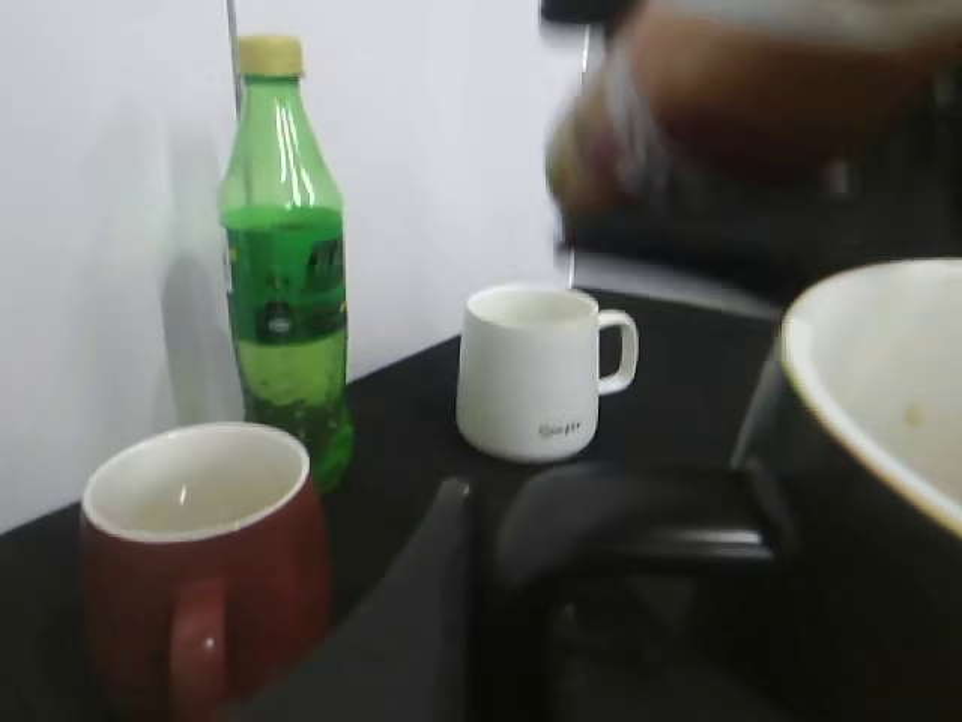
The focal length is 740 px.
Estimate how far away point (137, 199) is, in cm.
40.3
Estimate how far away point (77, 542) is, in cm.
37.0
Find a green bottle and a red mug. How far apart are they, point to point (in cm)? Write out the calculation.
Green bottle: pixel (284, 254), depth ≈ 36.2 cm
Red mug: pixel (203, 548), depth ≈ 24.7 cm
Gap across the image ≈ 11.0 cm
Depth gap = 36.2 - 24.7 = 11.5 cm
Total distance = √(gap across the image² + depth gap²) = √(11.0² + 11.5²) = 15.9 cm
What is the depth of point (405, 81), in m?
0.56
